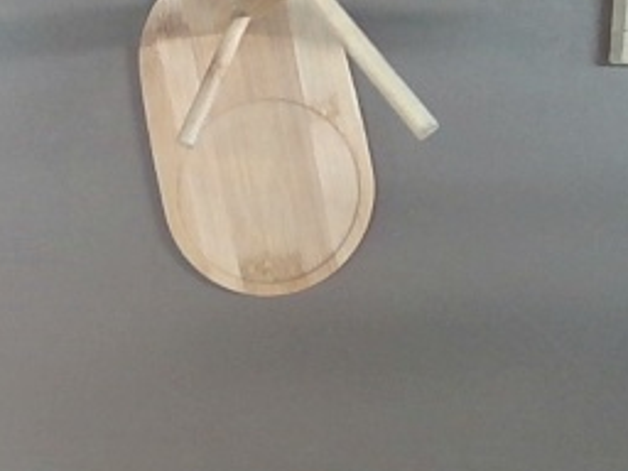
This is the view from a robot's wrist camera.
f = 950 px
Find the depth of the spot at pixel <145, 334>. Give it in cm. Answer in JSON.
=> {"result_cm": 62.9}
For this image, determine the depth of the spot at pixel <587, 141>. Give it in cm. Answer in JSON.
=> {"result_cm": 67.2}
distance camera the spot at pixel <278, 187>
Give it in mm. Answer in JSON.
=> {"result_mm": 625}
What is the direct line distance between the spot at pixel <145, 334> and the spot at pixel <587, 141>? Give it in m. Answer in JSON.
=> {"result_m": 0.320}
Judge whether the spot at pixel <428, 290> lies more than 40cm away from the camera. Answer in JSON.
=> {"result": true}
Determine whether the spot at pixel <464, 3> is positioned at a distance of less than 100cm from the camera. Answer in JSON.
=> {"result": true}
